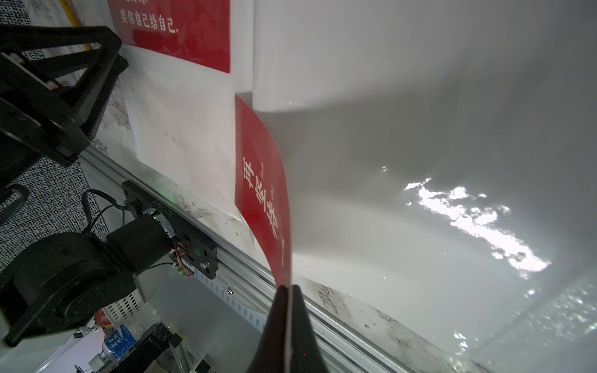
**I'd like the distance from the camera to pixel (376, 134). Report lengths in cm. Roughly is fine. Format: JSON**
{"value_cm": 11}

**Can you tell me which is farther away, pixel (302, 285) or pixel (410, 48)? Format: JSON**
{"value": "pixel (302, 285)"}

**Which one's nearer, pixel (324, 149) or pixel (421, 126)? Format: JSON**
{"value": "pixel (421, 126)"}

